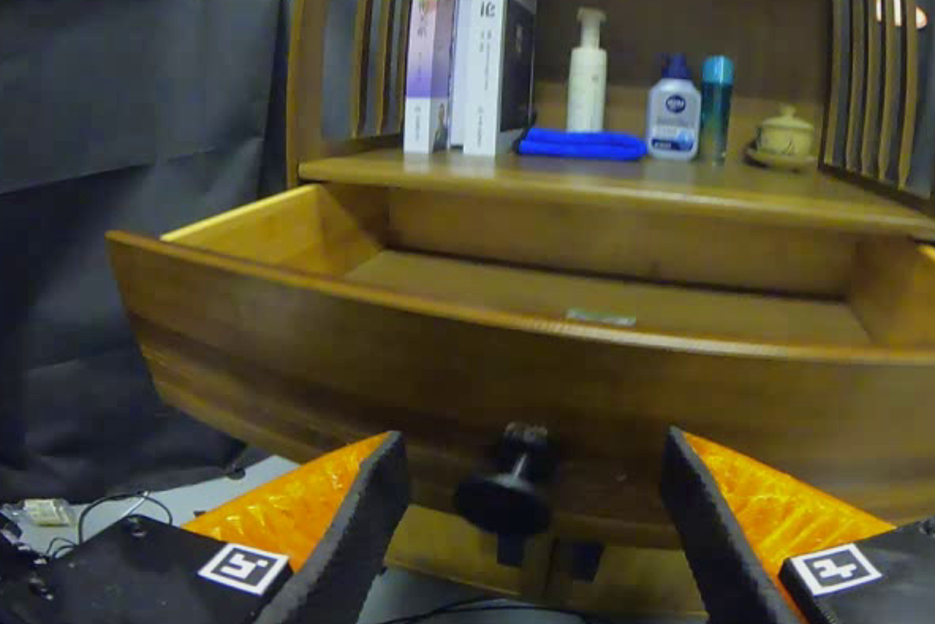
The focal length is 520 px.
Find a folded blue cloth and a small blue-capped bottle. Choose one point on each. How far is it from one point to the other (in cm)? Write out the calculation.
Folded blue cloth: pixel (581, 144), depth ≈ 53.7 cm
Small blue-capped bottle: pixel (674, 110), depth ≈ 55.4 cm
Offset across the image ≈ 11.9 cm
Depth offset = 55.4 − 53.7 = 1.7 cm
Total distance = √(offset across the image² + depth offset²) = √(11.9² + 1.7²) = 12.0 cm
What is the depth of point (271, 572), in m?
0.062
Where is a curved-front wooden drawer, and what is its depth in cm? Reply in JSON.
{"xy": [598, 384], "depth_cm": 17.3}
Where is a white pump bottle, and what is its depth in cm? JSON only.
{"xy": [587, 70], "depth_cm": 57.1}
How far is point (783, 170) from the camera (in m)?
0.554
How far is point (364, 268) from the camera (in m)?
0.492
